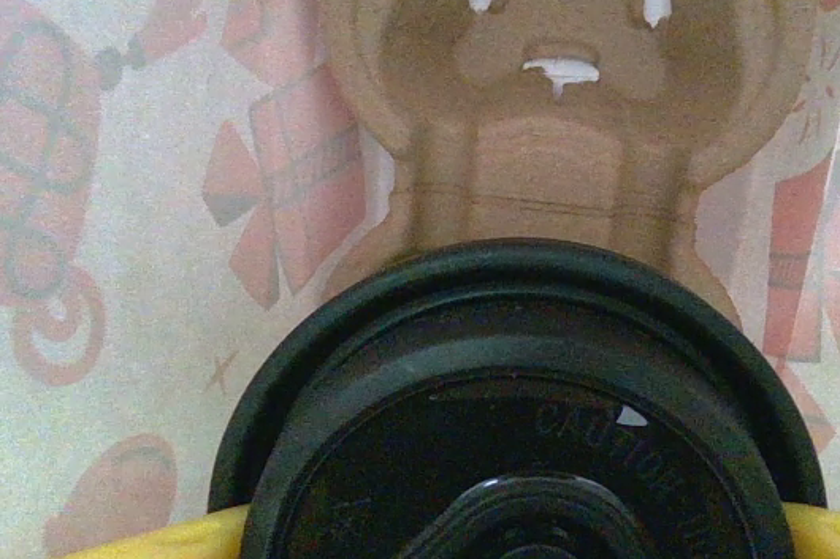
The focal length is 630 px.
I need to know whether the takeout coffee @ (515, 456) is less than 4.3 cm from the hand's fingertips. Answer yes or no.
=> yes
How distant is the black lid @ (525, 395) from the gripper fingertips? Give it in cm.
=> 3.1
